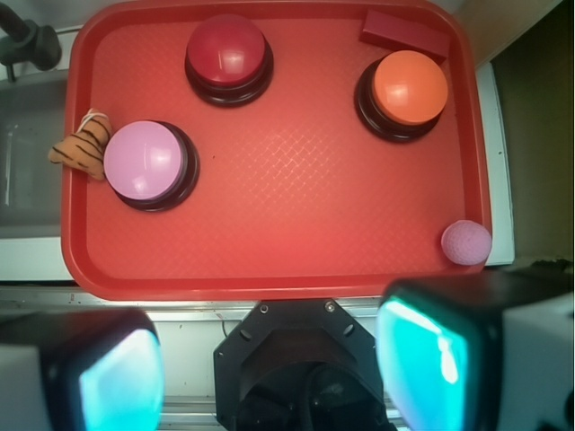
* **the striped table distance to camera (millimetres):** Striped table not found.
* **striped orange plush toy (x, y):** (x=84, y=146)
* **the pink ball camera range (millimetres):** 262
* **the point at (x=451, y=121) z-depth (millimetres):** 292
* **red block pixel:** (x=404, y=33)
* **measured depth of the orange-capped button (millimetres):** 256
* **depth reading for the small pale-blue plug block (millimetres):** Not in frame.
